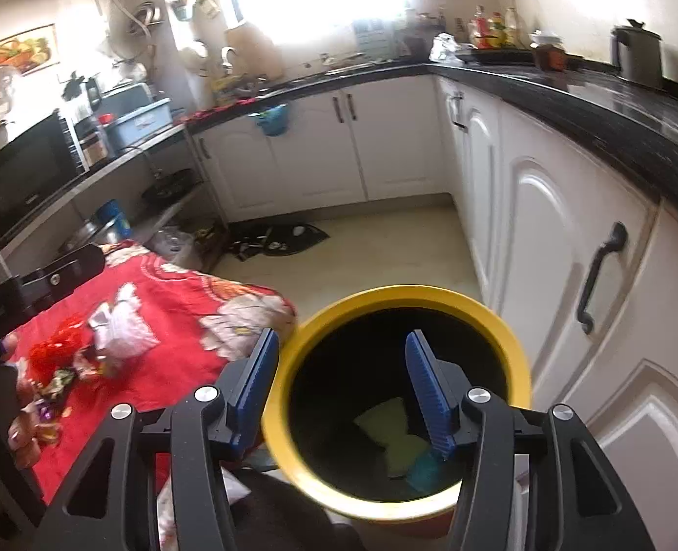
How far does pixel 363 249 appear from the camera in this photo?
1.336 metres

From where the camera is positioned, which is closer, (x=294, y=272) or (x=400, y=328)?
(x=400, y=328)

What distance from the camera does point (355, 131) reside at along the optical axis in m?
1.246

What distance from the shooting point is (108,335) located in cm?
26.7

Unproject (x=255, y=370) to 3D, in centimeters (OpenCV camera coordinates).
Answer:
(-2.7, 3.1, 9.1)

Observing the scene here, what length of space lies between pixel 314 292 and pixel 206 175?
93.3 cm

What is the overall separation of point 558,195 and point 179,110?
5.810 ft

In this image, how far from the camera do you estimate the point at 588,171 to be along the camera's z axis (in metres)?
0.192

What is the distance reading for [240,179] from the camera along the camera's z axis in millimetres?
1500

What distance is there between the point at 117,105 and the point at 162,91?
0.440 metres

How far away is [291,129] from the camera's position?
1.274 meters

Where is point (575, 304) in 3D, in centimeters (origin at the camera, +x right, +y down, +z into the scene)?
(26.2, 3.6, 25.5)

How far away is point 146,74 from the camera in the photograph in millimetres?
1112

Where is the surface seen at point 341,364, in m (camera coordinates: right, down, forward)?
(0.003, 0.121, 0.396)

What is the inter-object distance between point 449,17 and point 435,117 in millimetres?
744

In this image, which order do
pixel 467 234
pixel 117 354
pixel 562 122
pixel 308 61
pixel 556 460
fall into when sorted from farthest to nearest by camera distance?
pixel 308 61
pixel 467 234
pixel 117 354
pixel 562 122
pixel 556 460

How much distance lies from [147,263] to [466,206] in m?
0.981

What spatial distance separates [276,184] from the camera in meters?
1.494

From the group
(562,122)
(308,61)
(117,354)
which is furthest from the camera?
(308,61)

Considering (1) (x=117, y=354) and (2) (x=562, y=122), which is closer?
(2) (x=562, y=122)

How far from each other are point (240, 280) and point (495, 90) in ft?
4.279

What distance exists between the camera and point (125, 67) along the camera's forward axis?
1106 mm

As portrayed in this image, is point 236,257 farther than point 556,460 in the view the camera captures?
Yes
